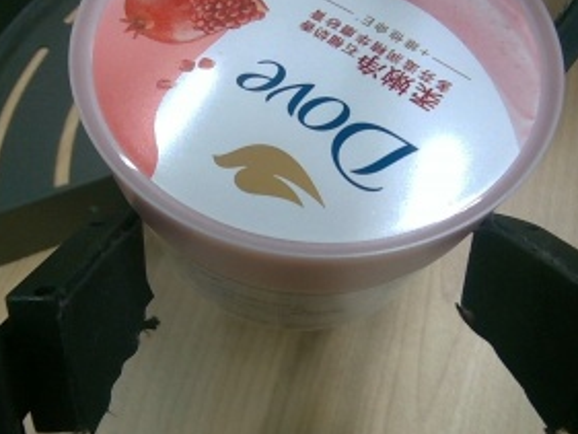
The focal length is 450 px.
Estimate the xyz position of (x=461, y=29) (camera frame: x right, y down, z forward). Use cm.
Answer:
(3.1, -3.3, 8.1)

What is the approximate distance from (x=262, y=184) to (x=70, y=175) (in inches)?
7.35

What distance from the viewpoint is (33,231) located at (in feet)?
0.618

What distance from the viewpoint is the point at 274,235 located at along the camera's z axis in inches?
2.60

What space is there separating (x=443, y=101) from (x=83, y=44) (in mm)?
63

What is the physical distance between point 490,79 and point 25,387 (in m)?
0.090

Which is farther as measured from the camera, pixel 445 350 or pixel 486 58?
pixel 445 350

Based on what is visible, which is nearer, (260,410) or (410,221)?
(410,221)

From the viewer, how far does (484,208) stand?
0.225 ft

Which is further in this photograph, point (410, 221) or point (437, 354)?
point (437, 354)

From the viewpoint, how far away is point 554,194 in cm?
21.2

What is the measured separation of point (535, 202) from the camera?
0.690 ft

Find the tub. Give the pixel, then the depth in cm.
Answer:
(313, 107), 7.4 cm

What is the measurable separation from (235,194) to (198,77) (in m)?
0.023

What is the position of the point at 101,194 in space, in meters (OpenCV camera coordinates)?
(-0.079, -0.010, 0.184)

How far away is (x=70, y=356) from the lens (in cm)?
6.4

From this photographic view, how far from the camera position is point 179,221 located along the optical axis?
68mm

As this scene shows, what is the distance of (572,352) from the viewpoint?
0.066 metres
